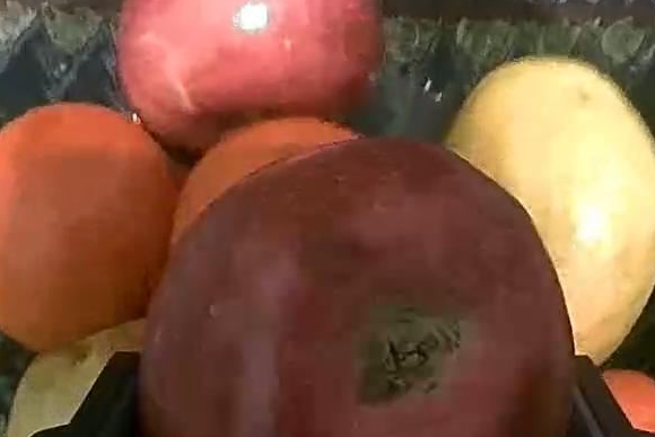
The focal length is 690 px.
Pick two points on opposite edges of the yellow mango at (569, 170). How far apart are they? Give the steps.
Actual span ≈ 6.4 cm
Endpoints: (502, 64), (650, 297)
Span in pixels = √((650 − 502)² + (297 − 64)²) = 276 px
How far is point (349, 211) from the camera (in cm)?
8.4
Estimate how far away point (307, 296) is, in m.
0.079
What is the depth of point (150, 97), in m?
0.162
